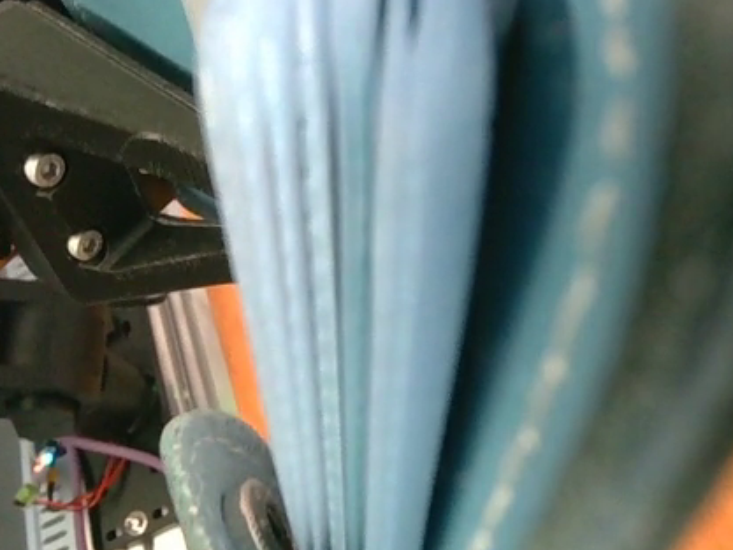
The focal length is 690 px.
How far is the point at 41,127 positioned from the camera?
116 mm

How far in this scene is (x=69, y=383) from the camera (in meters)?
0.40

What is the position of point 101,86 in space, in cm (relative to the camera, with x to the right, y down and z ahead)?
(-4.4, -3.1, 11.2)

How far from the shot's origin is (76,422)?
0.43 m

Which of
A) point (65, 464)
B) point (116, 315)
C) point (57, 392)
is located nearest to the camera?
point (57, 392)

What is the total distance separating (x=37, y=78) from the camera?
111 mm

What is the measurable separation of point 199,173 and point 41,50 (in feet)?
0.11

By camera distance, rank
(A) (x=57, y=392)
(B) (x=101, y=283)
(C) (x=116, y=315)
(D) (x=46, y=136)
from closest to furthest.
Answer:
(D) (x=46, y=136) < (B) (x=101, y=283) < (A) (x=57, y=392) < (C) (x=116, y=315)

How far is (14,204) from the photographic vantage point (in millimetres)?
133

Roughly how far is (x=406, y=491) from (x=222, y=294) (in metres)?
0.50

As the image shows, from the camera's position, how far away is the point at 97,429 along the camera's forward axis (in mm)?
480

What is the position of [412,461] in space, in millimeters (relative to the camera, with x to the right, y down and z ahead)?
(4, 17, 64)

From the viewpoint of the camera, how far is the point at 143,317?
1.801 ft

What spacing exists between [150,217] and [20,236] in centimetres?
2.7

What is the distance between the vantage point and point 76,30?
114mm

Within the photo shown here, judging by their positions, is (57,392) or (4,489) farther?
(4,489)

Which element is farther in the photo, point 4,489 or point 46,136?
point 4,489

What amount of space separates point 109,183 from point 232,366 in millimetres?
392

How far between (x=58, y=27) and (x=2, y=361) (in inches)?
12.64

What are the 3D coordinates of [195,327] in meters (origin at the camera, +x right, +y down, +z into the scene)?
(-0.133, 0.040, 0.542)

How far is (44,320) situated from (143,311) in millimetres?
152

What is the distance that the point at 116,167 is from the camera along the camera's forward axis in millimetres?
138

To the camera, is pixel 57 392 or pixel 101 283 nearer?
pixel 101 283
